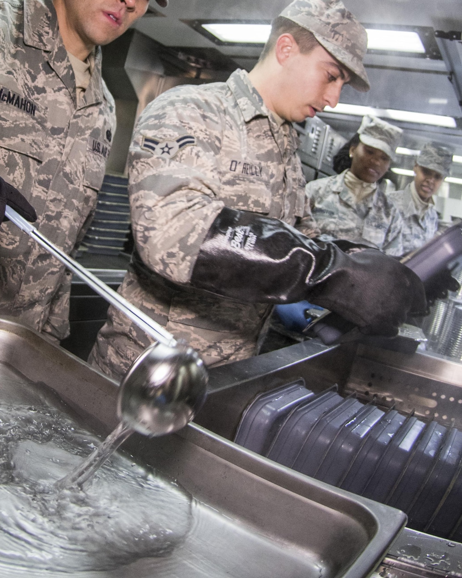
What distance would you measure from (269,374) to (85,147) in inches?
39.5

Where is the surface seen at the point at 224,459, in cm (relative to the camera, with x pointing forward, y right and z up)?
(82, -1, -26)

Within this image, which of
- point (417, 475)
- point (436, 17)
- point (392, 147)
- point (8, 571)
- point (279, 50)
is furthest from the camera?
point (392, 147)

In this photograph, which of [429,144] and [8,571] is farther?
[429,144]

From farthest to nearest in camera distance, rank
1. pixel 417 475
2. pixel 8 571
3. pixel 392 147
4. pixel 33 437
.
pixel 392 147 → pixel 417 475 → pixel 33 437 → pixel 8 571

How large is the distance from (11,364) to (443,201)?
498 centimetres

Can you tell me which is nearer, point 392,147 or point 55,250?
point 55,250

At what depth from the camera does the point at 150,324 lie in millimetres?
874

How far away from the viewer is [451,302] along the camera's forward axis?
7.82 ft

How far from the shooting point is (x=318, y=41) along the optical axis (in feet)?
5.49

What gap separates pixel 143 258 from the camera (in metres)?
1.33

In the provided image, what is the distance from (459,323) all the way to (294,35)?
1320mm

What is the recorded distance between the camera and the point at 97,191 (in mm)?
1929

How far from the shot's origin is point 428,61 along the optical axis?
116 inches

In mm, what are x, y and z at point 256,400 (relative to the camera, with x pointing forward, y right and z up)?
(1224, 55, -248)

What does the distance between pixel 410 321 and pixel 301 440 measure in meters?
1.39

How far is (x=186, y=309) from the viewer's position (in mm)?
1670

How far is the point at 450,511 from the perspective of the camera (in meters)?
1.14

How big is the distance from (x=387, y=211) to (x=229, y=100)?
11.3 ft

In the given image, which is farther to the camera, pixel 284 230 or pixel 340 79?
pixel 340 79

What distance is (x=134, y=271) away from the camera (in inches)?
68.5

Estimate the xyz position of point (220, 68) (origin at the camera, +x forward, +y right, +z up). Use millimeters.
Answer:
(3373, -68, 1333)

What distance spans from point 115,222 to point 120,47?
1058mm
